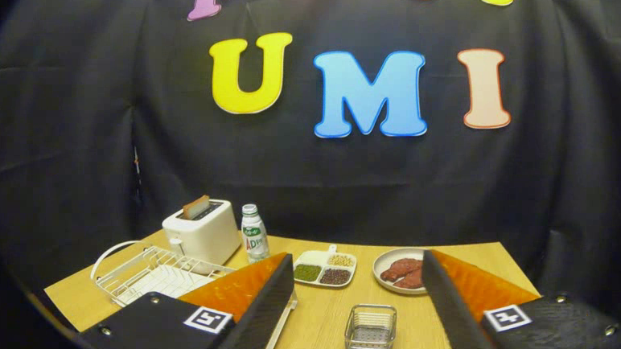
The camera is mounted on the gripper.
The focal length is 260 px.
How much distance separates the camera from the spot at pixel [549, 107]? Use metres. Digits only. 0.584
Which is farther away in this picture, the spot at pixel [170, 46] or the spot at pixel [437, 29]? spot at pixel [170, 46]
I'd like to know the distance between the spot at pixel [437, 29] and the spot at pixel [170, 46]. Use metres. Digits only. 1.024
